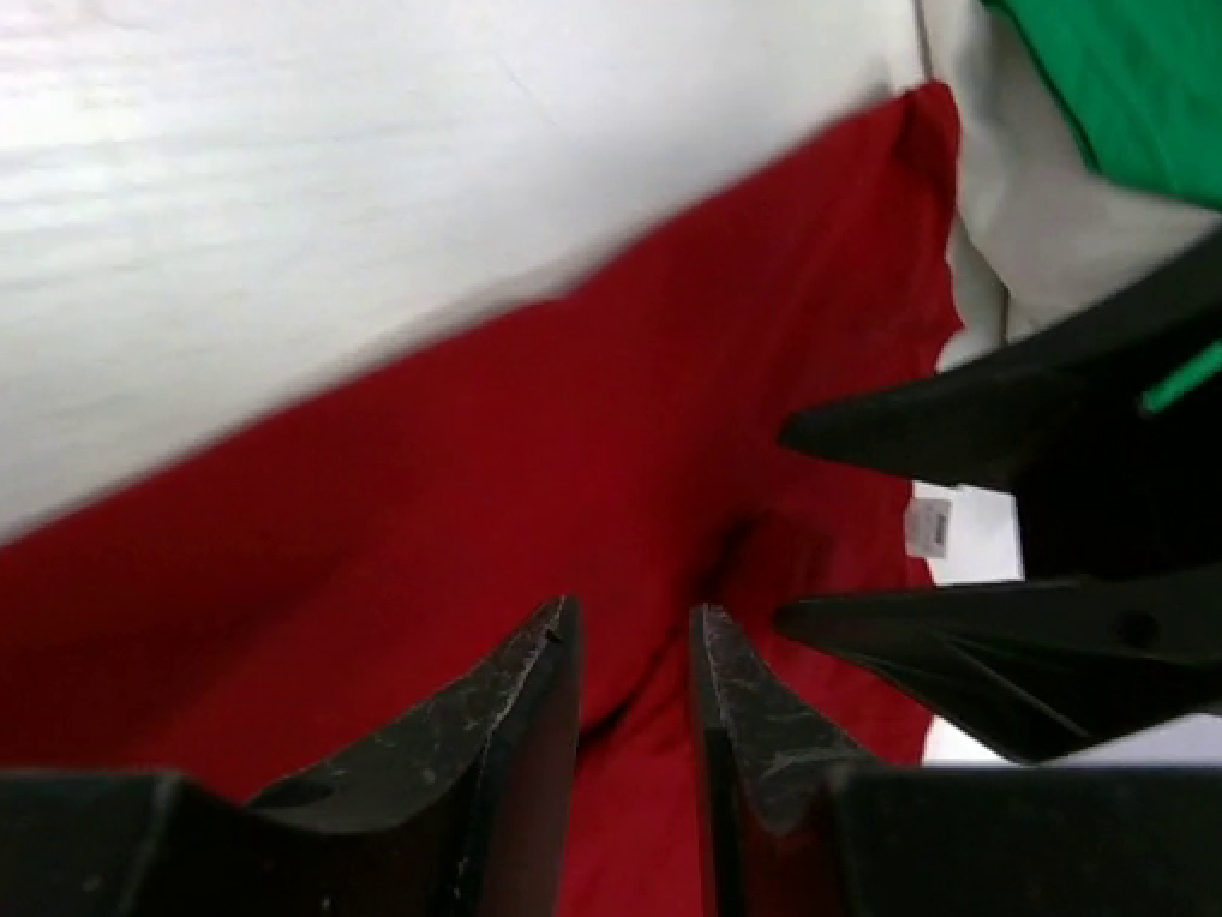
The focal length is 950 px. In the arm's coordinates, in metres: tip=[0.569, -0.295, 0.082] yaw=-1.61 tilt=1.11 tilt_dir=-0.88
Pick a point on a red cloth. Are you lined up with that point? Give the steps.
Red cloth: at (222, 620)
Where the gripper would land if it went straight down: (416, 568)
Offset right in the picture: about -0.038 m
Offset up in the picture: about 0.001 m
Picture right, in the arm's axes = (cos(yaw), sin(yaw)) = (cos(-1.61), sin(-1.61)) = (-0.039, -0.999)
Picture up, in the arm's axes = (-sin(yaw), cos(yaw)) = (0.999, -0.039)
Move = offset right * picture right + offset up * picture up = -0.038 * (-0.039, -0.999) + 0.001 * (0.999, -0.039) = (0.002, 0.038) m
Target = tip + move = (0.569, -0.295) + (0.002, 0.038) = (0.571, -0.257) m
Length of the move = sqrt(0.002^2 + 0.038^2) = 0.038 m
Lined up (within 0.02 m)? 0.038 >= 0.02, so no
